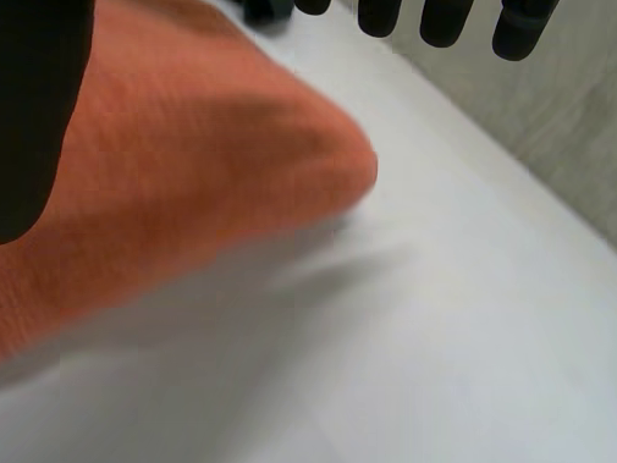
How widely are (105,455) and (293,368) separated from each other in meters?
0.077

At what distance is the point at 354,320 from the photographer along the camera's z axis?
0.772ft

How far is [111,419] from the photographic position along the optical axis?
0.153 meters

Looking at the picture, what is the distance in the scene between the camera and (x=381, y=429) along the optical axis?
199 millimetres

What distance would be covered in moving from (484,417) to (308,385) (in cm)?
9.7

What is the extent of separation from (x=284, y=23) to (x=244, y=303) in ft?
1.264

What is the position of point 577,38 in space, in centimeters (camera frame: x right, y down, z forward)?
(32.5, -23.4, 57.9)

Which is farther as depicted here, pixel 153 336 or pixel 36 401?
pixel 153 336

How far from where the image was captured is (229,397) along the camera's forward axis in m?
0.176

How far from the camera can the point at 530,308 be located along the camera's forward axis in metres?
0.342

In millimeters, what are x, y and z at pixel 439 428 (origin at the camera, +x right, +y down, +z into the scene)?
(57, 86, 217)

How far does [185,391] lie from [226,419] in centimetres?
1.8

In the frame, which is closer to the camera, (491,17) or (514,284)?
(514,284)

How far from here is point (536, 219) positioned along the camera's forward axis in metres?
0.499

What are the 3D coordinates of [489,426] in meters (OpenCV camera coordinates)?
(0.085, 0.092, 0.234)

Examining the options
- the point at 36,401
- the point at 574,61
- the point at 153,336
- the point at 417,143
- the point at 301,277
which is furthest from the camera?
the point at 574,61

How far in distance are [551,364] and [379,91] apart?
31.9 cm

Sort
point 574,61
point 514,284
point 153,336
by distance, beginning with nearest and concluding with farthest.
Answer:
point 153,336, point 514,284, point 574,61

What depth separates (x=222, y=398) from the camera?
0.175 metres

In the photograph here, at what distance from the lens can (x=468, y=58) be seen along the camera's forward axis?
66.5cm

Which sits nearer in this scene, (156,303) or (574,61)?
(156,303)

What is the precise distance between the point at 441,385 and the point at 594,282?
300 mm

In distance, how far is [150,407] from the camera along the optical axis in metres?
0.160
